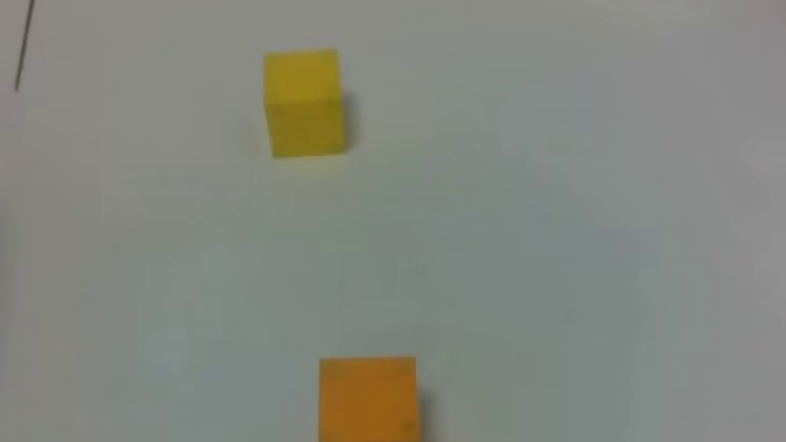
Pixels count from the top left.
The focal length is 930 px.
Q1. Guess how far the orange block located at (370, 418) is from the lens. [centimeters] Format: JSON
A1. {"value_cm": 36.9}

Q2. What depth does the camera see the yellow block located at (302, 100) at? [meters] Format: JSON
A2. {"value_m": 0.488}

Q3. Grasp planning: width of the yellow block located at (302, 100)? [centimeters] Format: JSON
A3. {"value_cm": 4.1}

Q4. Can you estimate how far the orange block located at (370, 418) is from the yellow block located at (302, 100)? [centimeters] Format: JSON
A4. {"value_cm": 19.8}

